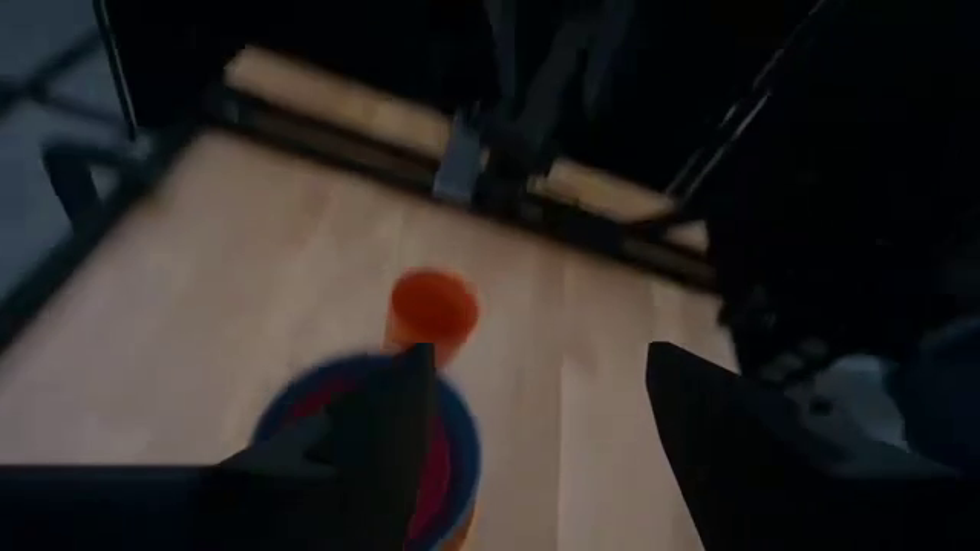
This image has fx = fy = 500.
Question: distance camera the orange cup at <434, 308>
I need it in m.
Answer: 0.399

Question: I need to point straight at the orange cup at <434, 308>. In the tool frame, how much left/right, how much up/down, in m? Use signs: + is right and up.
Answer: (-0.059, -0.102)

